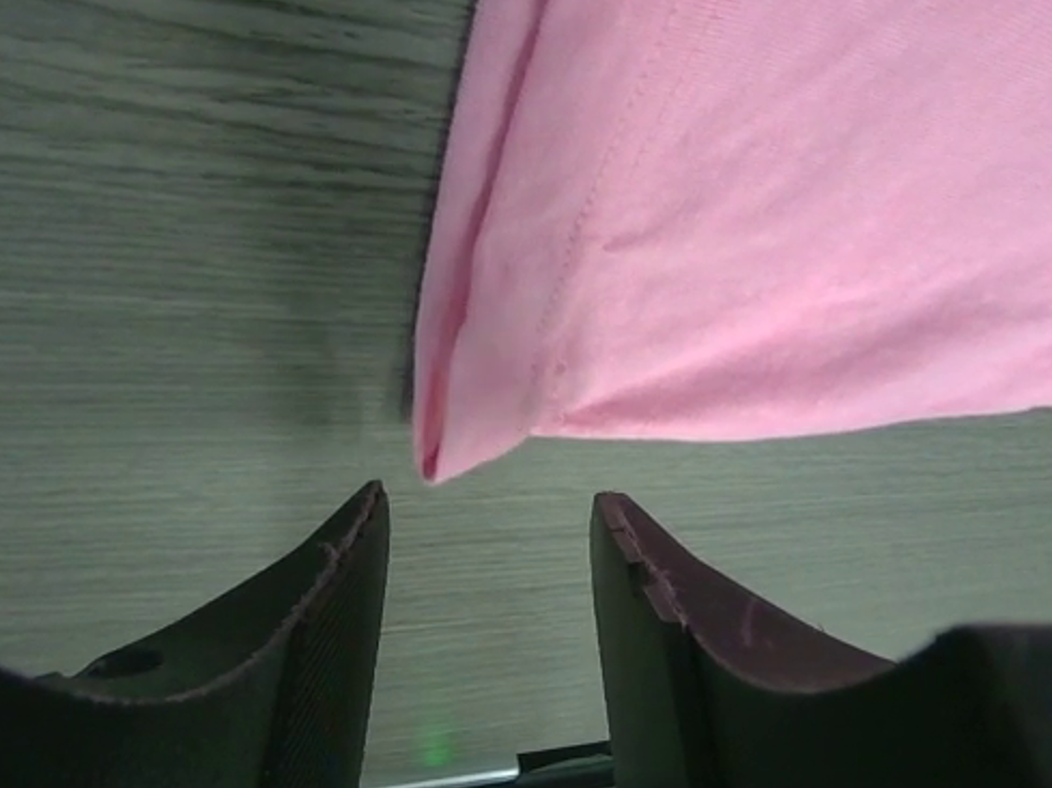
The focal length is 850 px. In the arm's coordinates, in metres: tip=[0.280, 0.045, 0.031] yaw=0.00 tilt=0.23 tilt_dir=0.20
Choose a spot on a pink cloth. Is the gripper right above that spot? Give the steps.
Pink cloth: pixel (820, 153)
Spot straight below the gripper: (479, 440)
Offset right in the picture ≈ 0.057 m
Offset up in the picture ≈ 0.051 m
Picture right, in the arm's axes = (cos(yaw), sin(yaw)) = (cos(0.00), sin(0.00)) = (1.000, 0.000)
Picture up, in the arm's axes = (-sin(yaw), cos(yaw)) = (0.000, 1.000)
Move = offset right · picture right + offset up · picture up = 0.057 · (1.000, 0.000) + 0.051 · (0.000, 1.000) = (0.057, 0.051) m
New position = tip + move = (0.280, 0.045) + (0.057, 0.051) = (0.337, 0.096) m
Length of the move = √(0.057² + 0.051²) = 0.076 m
Lined up (within 0.02 m)? 0.076 ≥ 0.02, so no
